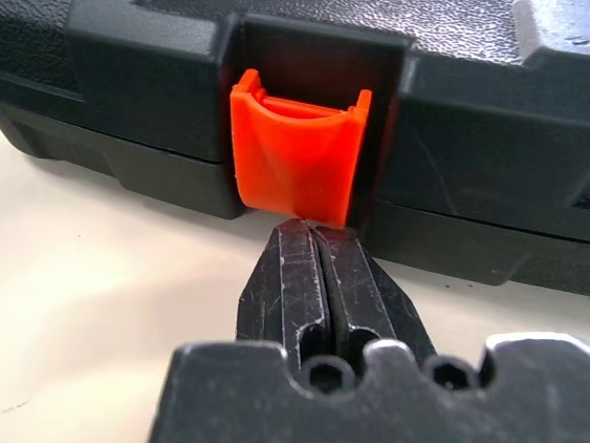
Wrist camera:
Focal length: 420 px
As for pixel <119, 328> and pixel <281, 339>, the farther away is pixel <119, 328>.
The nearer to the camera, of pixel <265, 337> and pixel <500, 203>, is pixel <265, 337>.
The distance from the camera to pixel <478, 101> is 6.8 cm.
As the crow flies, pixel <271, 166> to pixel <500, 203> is 4.5 cm.
